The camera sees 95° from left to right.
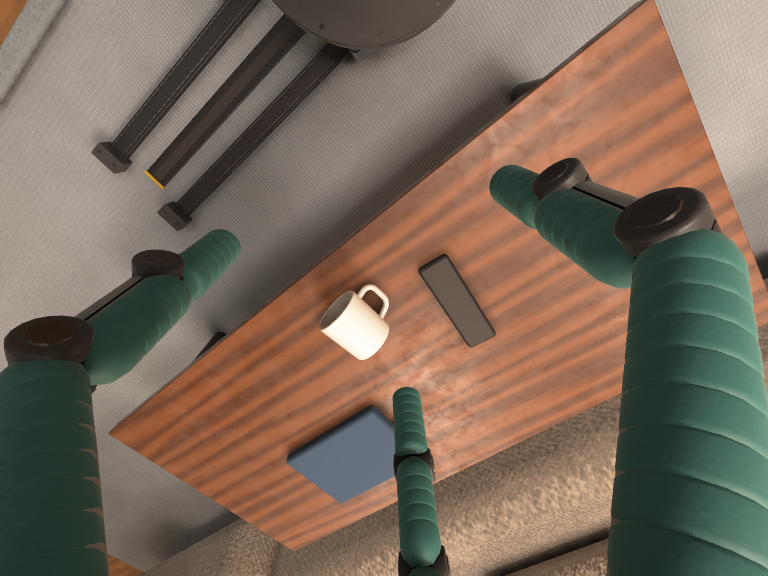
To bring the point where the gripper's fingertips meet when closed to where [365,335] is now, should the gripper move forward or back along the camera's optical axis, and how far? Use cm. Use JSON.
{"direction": "forward", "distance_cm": 43.0}

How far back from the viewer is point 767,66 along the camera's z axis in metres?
0.81

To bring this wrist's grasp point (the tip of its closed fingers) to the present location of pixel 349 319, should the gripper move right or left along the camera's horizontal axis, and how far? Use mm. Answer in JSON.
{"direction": "left", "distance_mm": 55}

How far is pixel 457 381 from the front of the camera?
0.74 meters

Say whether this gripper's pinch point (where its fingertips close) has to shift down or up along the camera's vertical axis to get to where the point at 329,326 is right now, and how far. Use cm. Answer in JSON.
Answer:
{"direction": "down", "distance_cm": 6.4}

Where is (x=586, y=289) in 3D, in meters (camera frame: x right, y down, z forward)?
(0.370, 0.003, 0.640)

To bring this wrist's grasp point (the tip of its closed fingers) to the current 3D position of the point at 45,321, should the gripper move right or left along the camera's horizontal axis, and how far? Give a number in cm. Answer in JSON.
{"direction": "left", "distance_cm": 7.5}

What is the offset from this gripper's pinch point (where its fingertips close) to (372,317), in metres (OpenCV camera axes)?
(-0.018, 0.052, 0.444)

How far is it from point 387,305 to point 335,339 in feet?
0.38

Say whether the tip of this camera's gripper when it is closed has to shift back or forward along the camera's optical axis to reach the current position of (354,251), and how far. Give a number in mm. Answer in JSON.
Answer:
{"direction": "forward", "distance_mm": 451}

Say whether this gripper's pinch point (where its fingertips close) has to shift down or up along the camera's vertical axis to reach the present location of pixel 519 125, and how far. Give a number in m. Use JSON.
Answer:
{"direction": "up", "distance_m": 0.242}

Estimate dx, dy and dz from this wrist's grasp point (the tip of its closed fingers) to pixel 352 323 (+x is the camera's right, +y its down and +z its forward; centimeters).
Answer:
(-5.0, 6.0, 41.9)

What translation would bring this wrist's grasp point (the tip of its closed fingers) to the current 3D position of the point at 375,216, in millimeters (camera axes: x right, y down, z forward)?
(-12, -122, 434)

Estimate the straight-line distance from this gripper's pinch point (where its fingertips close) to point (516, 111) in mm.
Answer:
477

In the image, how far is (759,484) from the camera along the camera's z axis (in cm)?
3.8

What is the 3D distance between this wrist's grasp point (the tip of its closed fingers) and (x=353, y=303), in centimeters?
42.8

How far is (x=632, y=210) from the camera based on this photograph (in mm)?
71

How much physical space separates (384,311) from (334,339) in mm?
106

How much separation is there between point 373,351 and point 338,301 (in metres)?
0.12

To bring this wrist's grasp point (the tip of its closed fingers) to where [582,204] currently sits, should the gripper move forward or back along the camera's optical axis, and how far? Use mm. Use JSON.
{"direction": "back", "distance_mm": 80}
